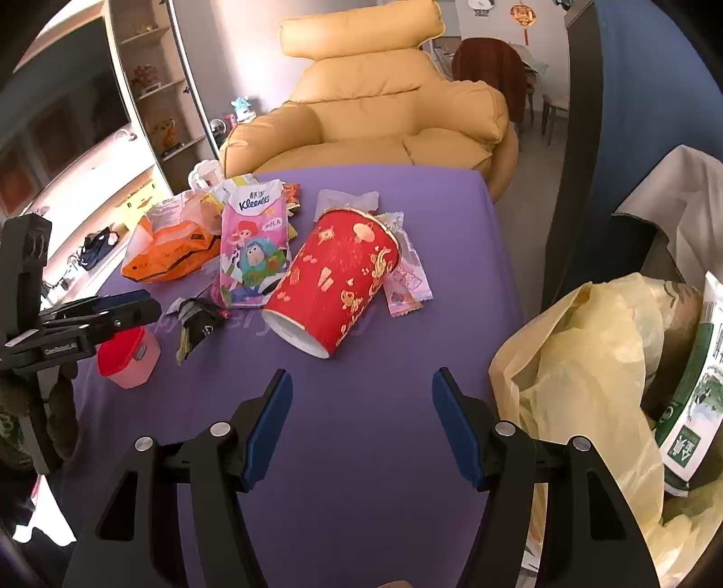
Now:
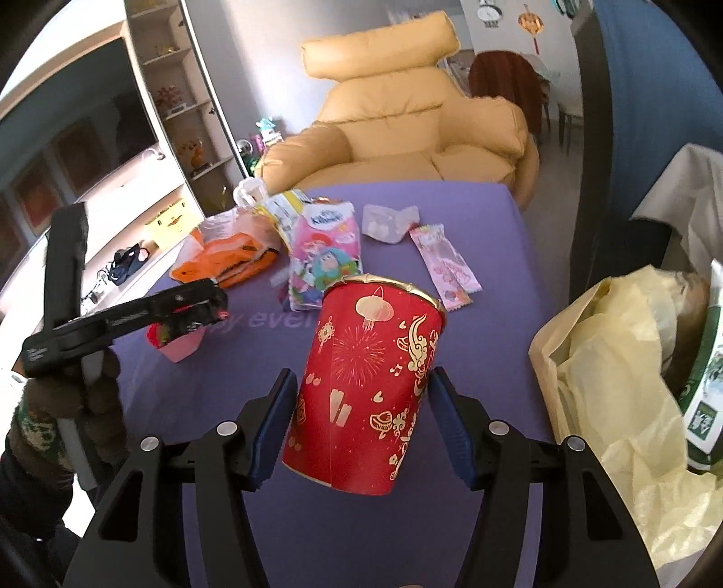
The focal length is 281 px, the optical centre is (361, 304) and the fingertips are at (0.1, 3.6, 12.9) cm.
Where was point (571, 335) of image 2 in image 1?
[541, 353]
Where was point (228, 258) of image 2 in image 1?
[178, 249]
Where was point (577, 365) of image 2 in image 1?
[544, 392]
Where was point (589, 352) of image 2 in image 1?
[560, 377]
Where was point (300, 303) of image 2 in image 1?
[230, 303]
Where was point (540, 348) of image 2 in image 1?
[502, 367]
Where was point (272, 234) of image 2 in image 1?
[219, 221]
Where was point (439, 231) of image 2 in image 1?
[397, 221]
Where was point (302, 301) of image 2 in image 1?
[231, 300]
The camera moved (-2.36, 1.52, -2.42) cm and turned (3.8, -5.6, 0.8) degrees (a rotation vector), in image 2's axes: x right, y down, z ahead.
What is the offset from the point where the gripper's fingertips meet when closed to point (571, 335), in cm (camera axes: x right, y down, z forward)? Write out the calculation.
In image 1: (541, 353)
Lens distortion: noticeable, but triangulation still works here
Corrected for the turn = (541, 353) rotated by (-3.8, 5.6, -0.8) degrees = (586, 374)
Shift in y = 374 - 335 = 39 px
Pixels from centre = 374 - 304 = 70 px
Depth = (focal length * move down - pixels from centre * move ahead) / shift = (281 * 1.52 - 70 * (-2.42)) / 39 = (427.12 - (-169.4)) / 39 = 596.52 / 39 = 15.3 cm
Right of the camera: about 14.5 cm
Down from the camera: about 2.1 cm
Offset = (right, down, depth) - fingertips = (14.5, 2.1, 15.3) - (0.1, 3.6, 12.9) = (14.4, -1.5, 2.4) cm
Between the fingers? no
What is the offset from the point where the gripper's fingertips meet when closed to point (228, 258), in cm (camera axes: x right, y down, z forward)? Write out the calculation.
In image 1: (178, 249)
Lens distortion: too large to triangulate
Depth by eye: about 30.1 cm
Right of the camera: about -15.7 cm
Down from the camera: about -5.4 cm
Offset = (right, down, depth) - fingertips = (-15.7, -5.4, 30.1) - (0.1, 3.6, 12.9) = (-15.8, -9.0, 17.2) cm
Between the fingers? no
